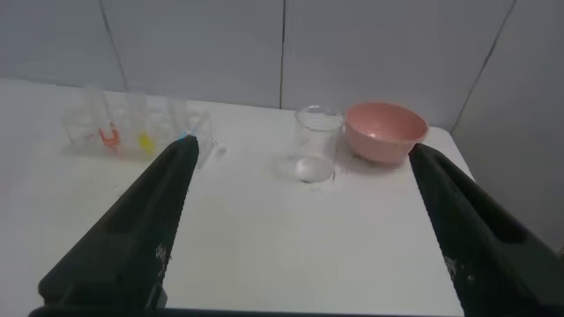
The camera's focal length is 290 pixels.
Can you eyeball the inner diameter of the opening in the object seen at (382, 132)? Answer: 13.7 cm
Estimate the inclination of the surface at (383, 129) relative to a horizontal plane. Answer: 41°
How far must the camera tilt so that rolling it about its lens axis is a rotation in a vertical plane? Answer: 38°
